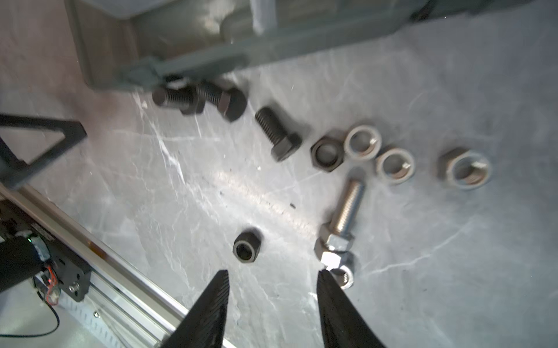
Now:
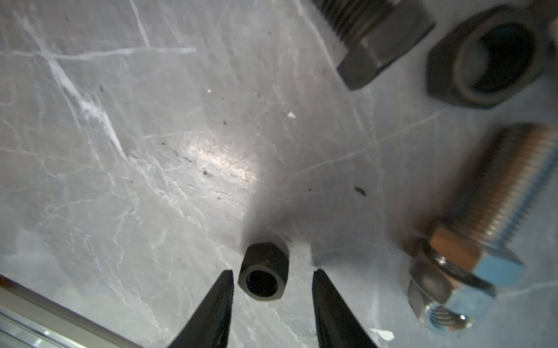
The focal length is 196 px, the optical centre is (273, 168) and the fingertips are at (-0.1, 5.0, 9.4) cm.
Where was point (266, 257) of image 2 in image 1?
[246, 237]
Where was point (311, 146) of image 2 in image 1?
[268, 183]
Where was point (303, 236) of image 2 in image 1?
[267, 229]
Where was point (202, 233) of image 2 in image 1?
[217, 225]
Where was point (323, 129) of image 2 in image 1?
[273, 175]
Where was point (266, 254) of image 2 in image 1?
[247, 236]
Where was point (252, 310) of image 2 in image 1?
[242, 275]
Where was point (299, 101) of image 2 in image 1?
[262, 163]
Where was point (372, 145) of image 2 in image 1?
[295, 184]
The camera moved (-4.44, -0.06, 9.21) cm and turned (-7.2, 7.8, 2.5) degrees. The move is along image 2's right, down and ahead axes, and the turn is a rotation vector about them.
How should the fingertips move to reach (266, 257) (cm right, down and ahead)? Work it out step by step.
In image 1: (246, 237)
Lens distortion: small
Corrected for the turn = (246, 237) rotated by (7.2, -7.8, -2.5) degrees = (222, 213)
Parallax in x = 222 - 266 = -44 px
Pixels from centre = 222 - 273 = -51 px
Depth = (focal length * move right - pixels from centre * move ahead) / parallax = (196 * (-4.44) - (-51) * 9.21) / (-44) = (-870.24 - (-469.71)) / (-44) = -400.53 / (-44) = 9.1 cm
Right of the camera ≈ -0.3 cm
Down from the camera ≈ 3.9 cm
From the fingertips = (right, down, depth) - fingertips = (-0.3, 3.9, 9.1) - (-0.1, 5.0, 9.4) = (-0.2, -1.1, -0.3) cm
Between the fingers? maybe
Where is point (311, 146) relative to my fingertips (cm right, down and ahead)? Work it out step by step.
In image 1: (268, 183)
Lens distortion: small
Corrected for the turn = (268, 183) rotated by (7.2, -7.8, -2.5) degrees = (241, 159)
Parallax in x = 241 - 311 = -70 px
Pixels from centre = 241 - 273 = -32 px
Depth = (focal length * move right - pixels from centre * move ahead) / parallax = (196 * (-4.44) - (-32) * 9.21) / (-70) = (-870.24 - (-294.72)) / (-70) = -575.52 / (-70) = 8.2 cm
Right of the camera = (x - centre x) * depth / focal length = (311 - 273) * 8.2 / 196 = 1.6 cm
Down from the camera = (y - centre y) * depth / focal length = (146 - 168) * 8.2 / 196 = -0.9 cm
From the fingertips = (right, down, depth) - fingertips = (1.6, -0.9, 8.2) - (-0.1, 5.0, 9.4) = (1.7, -5.9, -1.2) cm
Between the fingers? no
